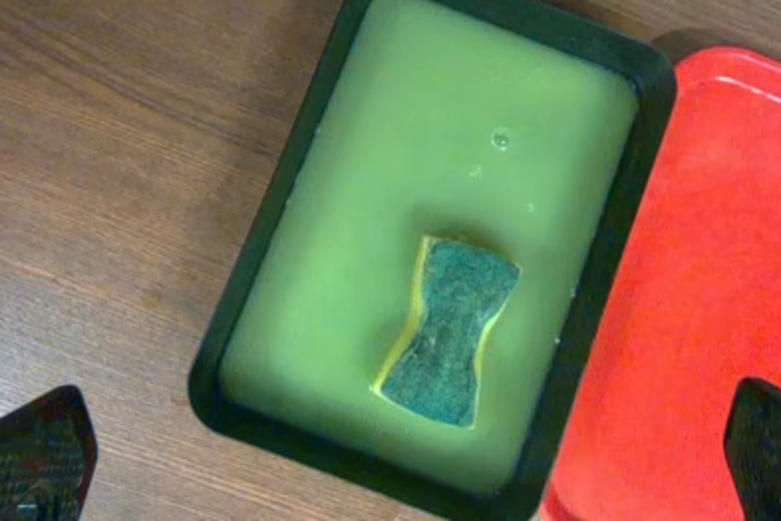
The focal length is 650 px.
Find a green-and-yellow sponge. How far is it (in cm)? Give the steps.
Pixel: (452, 335)
Opposite edges: (423, 414), (479, 246)
Span in pixels = √((479 − 423)² + (414 − 246)²) = 177 px
Physical span ≈ 9.6 cm
Distance from the camera = focal length × physical span ÷ span in pixels = 650 × 9.6 ÷ 177 = 35.3 cm
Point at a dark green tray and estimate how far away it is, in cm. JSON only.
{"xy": [275, 350], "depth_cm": 35.3}
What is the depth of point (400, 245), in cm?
36.6
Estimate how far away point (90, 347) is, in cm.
35.2
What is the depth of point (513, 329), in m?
0.363
